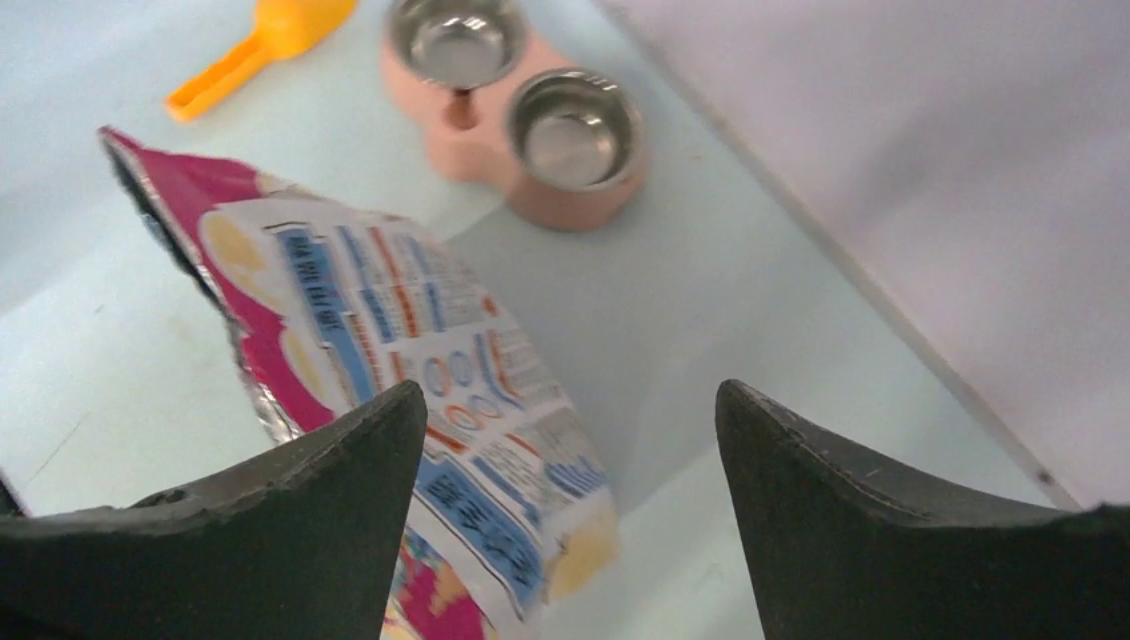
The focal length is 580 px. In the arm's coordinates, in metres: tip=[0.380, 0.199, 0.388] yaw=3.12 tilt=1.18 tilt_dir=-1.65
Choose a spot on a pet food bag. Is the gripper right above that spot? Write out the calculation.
Pet food bag: pixel (359, 312)
Where the gripper would land: (524, 447)
Error right in the picture ≈ -0.089 m
Error up in the picture ≈ 0.065 m
Picture right, in the arm's axes = (cos(yaw), sin(yaw)) = (cos(3.12), sin(3.12)) = (-1.000, 0.022)
Picture up, in the arm's axes = (-sin(yaw), cos(yaw)) = (-0.022, -1.000)
Move = error right × picture right + error up × picture up = -0.089 × (-1.000, 0.022) + 0.065 × (-0.022, -1.000) = (0.088, -0.067) m
New position = tip + move = (0.380, 0.199) + (0.088, -0.067) = (0.468, 0.132) m
Distance to move = √(0.088² + (-0.067)²) = 0.111 m
Lined up (within 0.02 m)? 0.111 ≥ 0.02, so no
